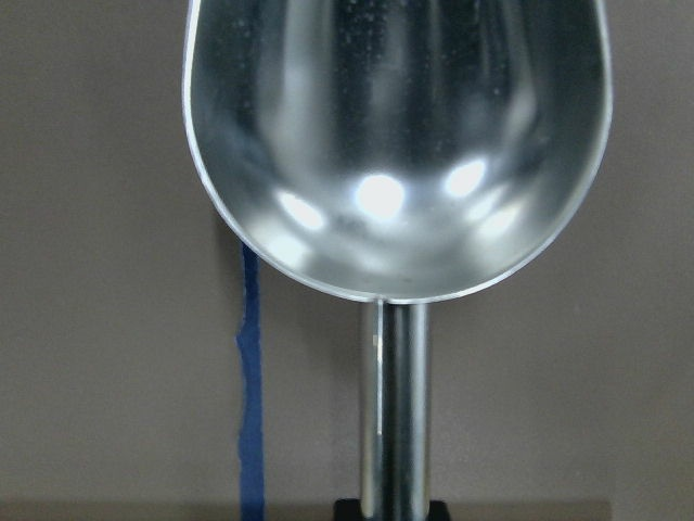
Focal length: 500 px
Query: What's the depth of the spot at pixel column 279, row 275 in this frame? Tell me briefly.
Result: Approximately 178 millimeters.
Query: Tell me the distance between the camera and the spot at pixel column 620, row 149. Tell me briefly.
Result: Approximately 169 millimeters.
Query: Tell me if the spot at pixel column 313, row 474 is nearer to the camera than 500 millimeters. (Y/N)
Result: Y.
